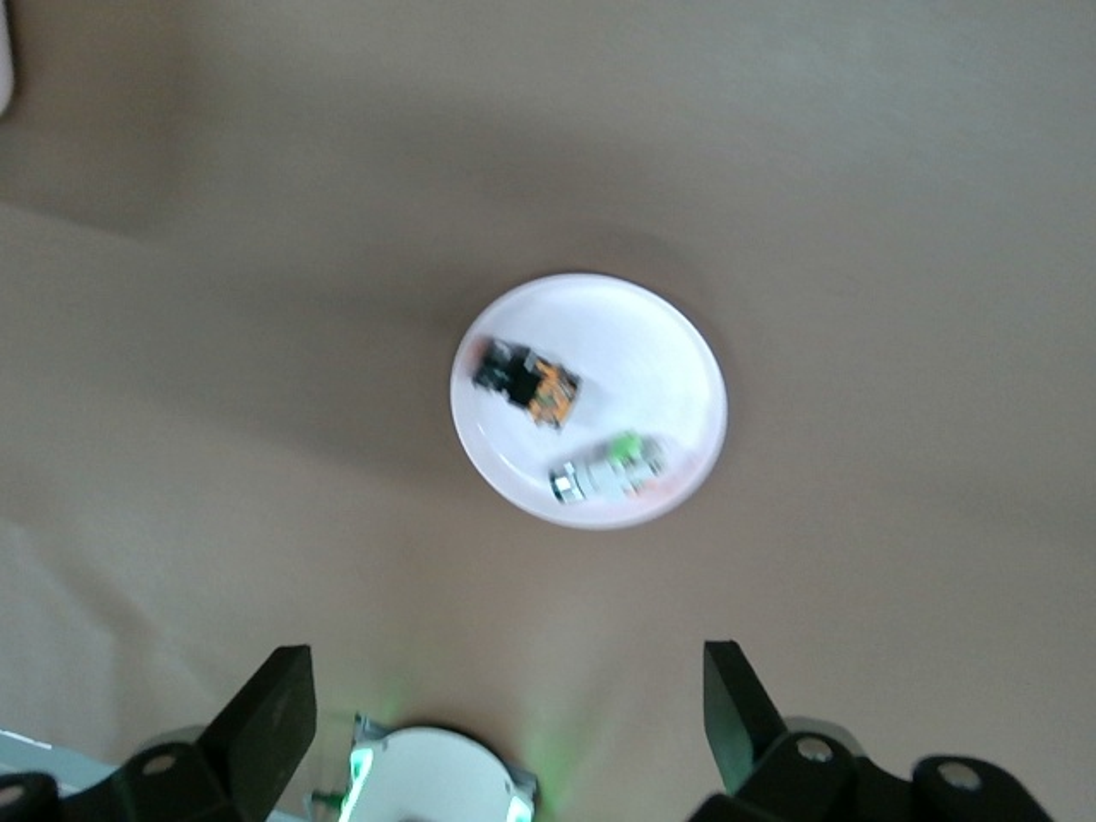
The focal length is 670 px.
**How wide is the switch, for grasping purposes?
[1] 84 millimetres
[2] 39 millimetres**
2

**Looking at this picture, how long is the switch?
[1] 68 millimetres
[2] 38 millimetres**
1

